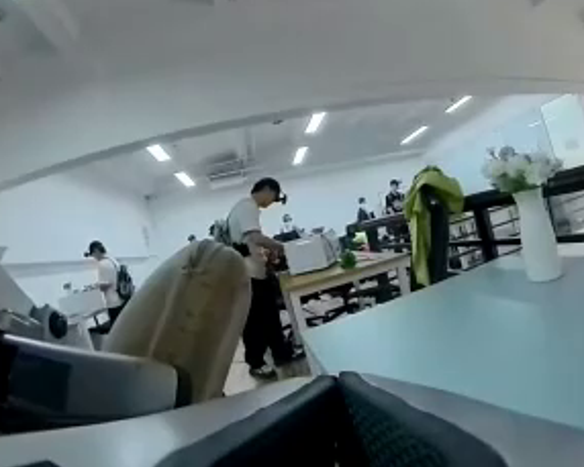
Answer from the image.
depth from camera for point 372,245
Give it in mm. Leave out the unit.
2731
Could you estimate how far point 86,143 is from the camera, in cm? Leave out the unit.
237.7
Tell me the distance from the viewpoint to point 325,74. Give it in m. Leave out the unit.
2.673
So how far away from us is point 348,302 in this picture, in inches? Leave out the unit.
126.7
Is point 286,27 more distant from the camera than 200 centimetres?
yes
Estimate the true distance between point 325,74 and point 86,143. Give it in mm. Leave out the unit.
2190
